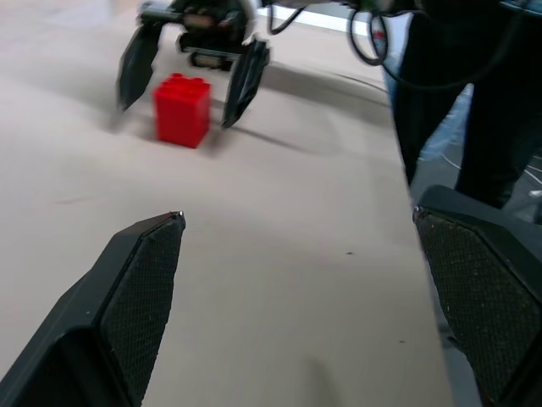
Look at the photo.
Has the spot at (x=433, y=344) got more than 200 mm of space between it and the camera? no
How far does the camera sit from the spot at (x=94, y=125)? 242 mm
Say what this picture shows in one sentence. A red block sits on a pale tabletop between the dark fingers of another gripper, seen from between your own gripper's fingers.
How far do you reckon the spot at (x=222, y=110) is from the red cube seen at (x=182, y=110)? 61 mm
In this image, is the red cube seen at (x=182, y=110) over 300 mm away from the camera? no
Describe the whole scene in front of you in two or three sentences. You are looking across a pale table, with your own dark textured gripper fingers at the left and right edges of the view. Towards the top left, another gripper with black fingers is positioned around a red block with studs on top. Beyond the table's right edge, dark-clothed legs and some black cables can be seen.
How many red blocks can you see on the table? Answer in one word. One
